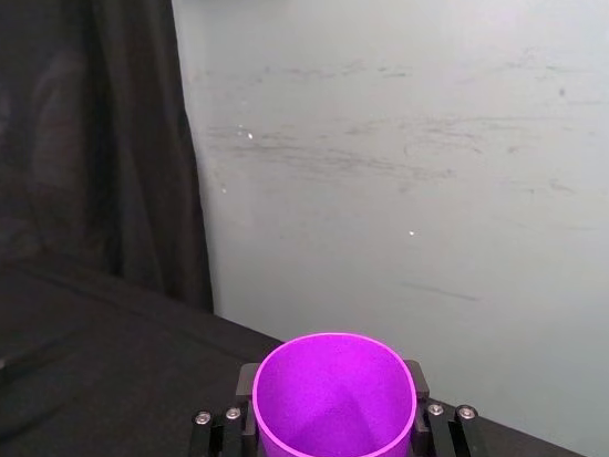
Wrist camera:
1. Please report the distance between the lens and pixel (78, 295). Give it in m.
0.620 m.
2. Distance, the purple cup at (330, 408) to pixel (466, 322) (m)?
0.536 m.
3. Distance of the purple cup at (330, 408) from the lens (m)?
0.185 m.
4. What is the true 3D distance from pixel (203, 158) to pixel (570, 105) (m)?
0.643 m.
